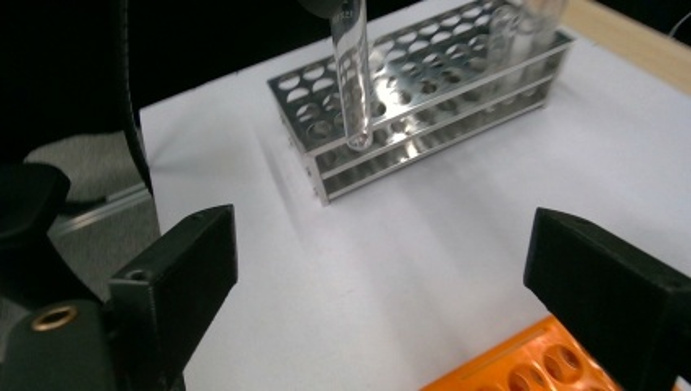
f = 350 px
the steel rack near x=440, y=105 depth: 11.9 in
foreground pick, the point at x=641, y=109 vs the point at x=224, y=253: the point at x=224, y=253
